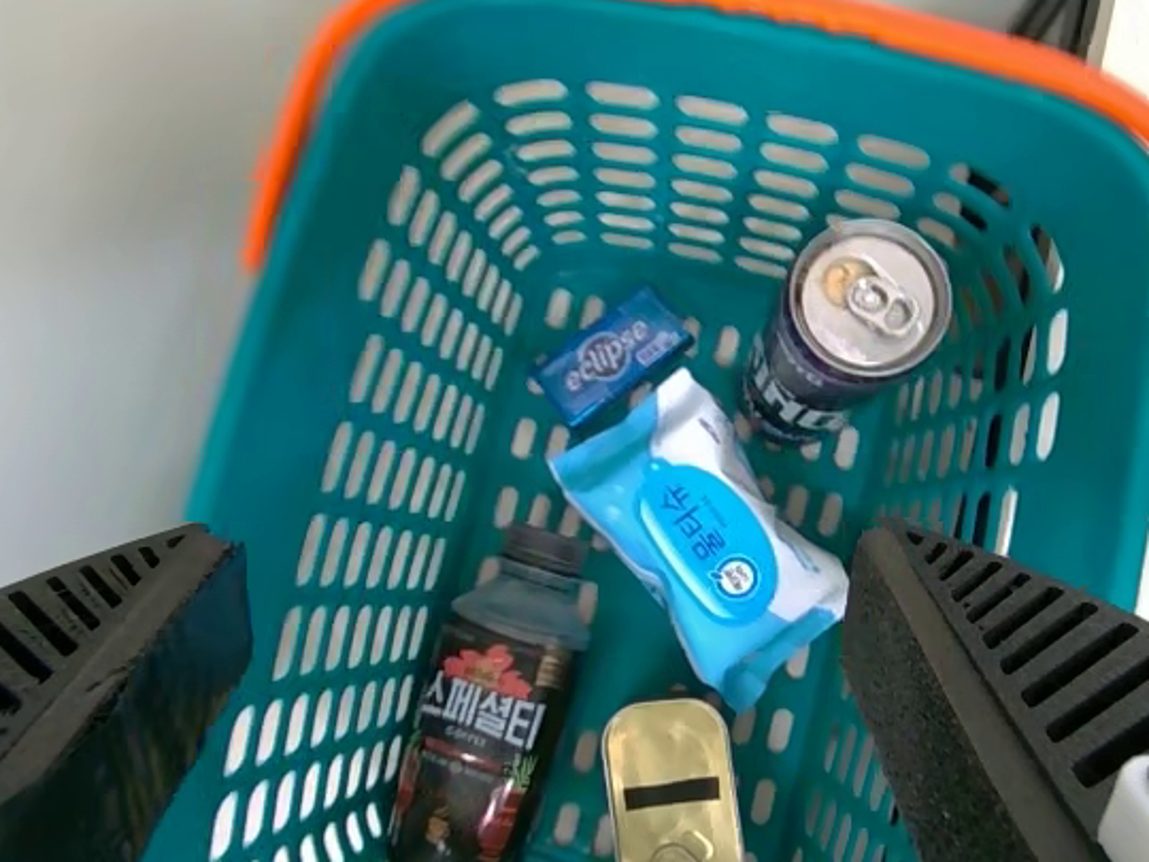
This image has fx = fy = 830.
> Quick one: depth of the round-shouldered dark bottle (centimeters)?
roughly 35.5 centimetres
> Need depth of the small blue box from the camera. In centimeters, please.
roughly 41.3 centimetres
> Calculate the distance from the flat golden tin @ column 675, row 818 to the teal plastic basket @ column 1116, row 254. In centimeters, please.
roughly 27.6 centimetres
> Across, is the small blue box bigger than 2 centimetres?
yep
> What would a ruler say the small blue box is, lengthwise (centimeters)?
roughly 7.6 centimetres
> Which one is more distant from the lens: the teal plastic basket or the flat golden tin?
the flat golden tin
